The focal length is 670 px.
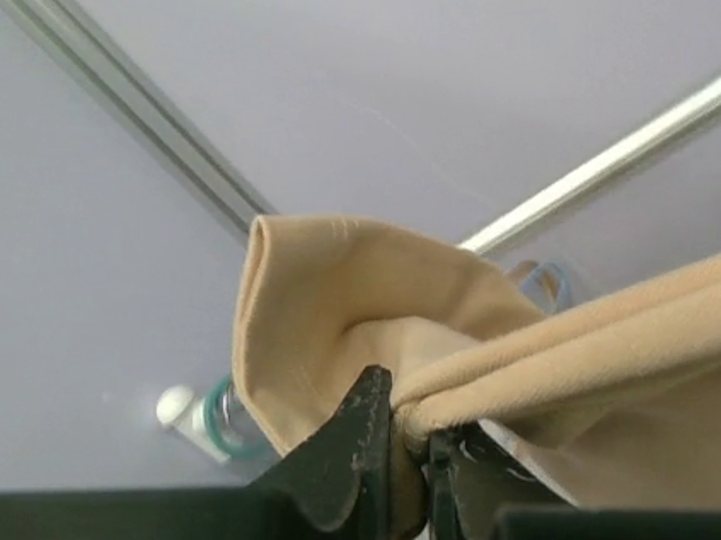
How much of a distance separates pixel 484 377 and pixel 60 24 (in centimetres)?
52.5

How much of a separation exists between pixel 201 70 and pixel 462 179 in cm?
22.5

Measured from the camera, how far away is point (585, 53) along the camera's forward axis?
46.6cm

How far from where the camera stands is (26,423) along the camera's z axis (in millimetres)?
413

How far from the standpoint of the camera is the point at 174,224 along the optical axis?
0.562 meters

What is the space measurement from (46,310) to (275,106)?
9.10 inches

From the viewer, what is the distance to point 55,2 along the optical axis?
53.1 cm

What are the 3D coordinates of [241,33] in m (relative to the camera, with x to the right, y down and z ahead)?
(-0.089, -0.179, 0.520)

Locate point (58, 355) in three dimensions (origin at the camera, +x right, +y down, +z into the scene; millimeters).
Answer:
(-194, 56, 445)

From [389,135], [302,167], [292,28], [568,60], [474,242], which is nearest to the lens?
[474,242]

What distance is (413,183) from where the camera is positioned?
1.842 feet

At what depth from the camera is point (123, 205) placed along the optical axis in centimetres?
53.2

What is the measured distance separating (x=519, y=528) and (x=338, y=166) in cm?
54.2

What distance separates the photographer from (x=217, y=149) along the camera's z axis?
587mm

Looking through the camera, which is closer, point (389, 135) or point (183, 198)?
point (389, 135)

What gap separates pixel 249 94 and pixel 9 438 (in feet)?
0.999

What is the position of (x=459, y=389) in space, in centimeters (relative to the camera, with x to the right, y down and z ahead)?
(1.8, 2.1, 11.6)

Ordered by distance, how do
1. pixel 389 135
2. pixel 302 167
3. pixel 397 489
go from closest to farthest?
pixel 397 489 < pixel 389 135 < pixel 302 167

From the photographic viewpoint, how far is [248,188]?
23.61 inches

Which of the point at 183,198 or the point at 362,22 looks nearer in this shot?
the point at 362,22

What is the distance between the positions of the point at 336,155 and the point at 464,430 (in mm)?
476

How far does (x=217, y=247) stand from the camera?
23.01 inches

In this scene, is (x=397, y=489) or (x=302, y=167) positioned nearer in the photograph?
(x=397, y=489)
